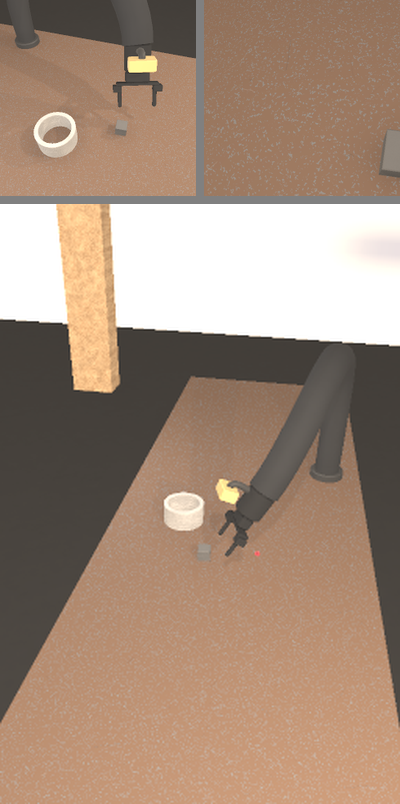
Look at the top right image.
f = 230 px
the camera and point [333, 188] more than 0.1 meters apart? yes
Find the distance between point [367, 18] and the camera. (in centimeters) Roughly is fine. Approximately 22 centimeters.
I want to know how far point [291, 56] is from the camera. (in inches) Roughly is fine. Around 9 inches.
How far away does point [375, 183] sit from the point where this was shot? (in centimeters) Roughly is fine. Looks like 15 centimeters.
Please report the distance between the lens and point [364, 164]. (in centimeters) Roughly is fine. It's roughly 16 centimeters from the lens.
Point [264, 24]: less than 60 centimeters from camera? yes
